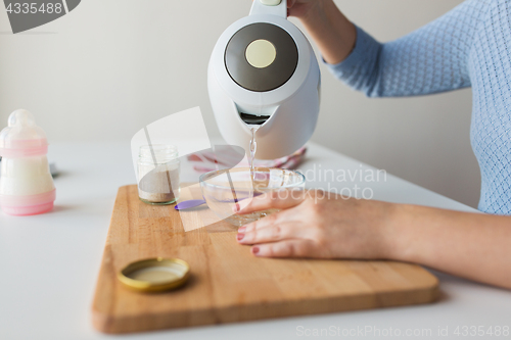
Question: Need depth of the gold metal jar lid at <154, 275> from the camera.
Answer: About 66.7 cm.

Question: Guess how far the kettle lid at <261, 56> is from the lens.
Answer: About 78.7 cm.

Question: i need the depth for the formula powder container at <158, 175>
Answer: About 89.3 cm.

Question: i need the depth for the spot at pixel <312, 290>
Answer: About 64.9 cm.

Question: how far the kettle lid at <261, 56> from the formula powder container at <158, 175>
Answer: About 22.4 cm.

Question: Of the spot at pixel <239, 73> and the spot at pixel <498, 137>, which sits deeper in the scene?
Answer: The spot at pixel <498, 137>.

